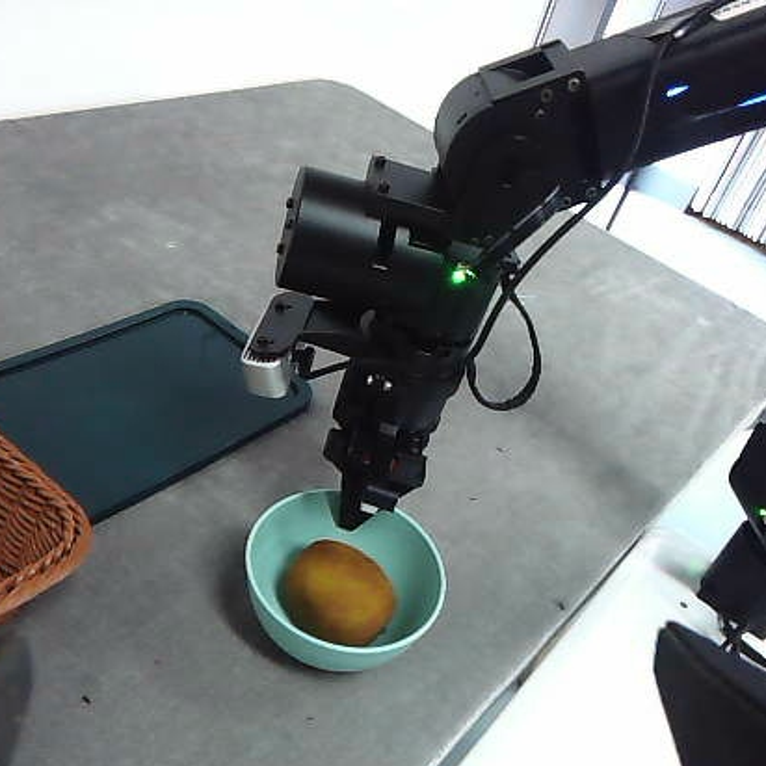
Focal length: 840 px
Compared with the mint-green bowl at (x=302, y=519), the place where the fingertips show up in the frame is lower.
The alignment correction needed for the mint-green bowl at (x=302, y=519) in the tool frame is 30 mm to the left and 163 mm down.
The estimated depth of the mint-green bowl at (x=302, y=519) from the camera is 543 mm.
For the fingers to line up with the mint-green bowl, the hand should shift 30 mm to the left.
